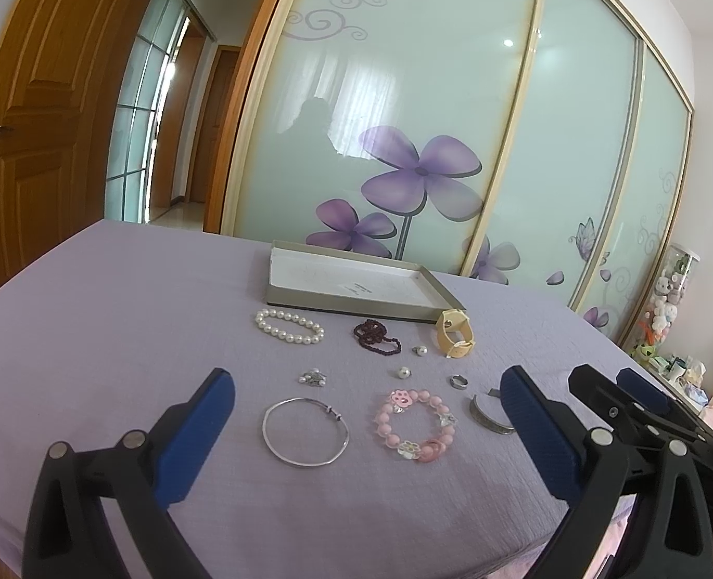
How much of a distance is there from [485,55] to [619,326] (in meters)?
1.926

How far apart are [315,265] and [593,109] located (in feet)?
4.610

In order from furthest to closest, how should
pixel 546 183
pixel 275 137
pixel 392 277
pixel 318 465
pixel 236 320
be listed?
pixel 546 183, pixel 275 137, pixel 392 277, pixel 236 320, pixel 318 465

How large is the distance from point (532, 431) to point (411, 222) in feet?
3.220

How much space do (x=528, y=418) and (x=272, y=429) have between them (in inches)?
7.89

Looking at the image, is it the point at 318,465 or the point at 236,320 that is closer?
the point at 318,465

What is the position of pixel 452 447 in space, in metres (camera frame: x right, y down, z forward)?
(0.085, 0.143, 0.252)

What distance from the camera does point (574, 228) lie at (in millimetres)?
1214

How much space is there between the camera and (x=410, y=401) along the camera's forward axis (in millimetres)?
287

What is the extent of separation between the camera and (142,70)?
58.81 inches

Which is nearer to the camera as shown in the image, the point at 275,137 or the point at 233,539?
the point at 233,539

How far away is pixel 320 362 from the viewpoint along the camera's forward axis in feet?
1.067

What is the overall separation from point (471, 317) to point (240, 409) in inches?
16.66

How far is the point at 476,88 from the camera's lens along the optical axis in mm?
843

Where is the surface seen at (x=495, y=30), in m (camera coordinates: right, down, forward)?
(0.466, -0.887, 0.746)

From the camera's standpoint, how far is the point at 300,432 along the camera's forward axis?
0.234m

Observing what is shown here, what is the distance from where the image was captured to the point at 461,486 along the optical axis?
0.212 m

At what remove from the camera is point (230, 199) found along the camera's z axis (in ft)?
2.792

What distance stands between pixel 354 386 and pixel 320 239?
73.4 cm

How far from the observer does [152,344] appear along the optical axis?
268mm

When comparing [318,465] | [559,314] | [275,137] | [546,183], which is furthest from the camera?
[546,183]

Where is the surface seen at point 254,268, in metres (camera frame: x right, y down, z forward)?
(-0.162, -0.032, 0.489)

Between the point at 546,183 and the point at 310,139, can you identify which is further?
the point at 546,183
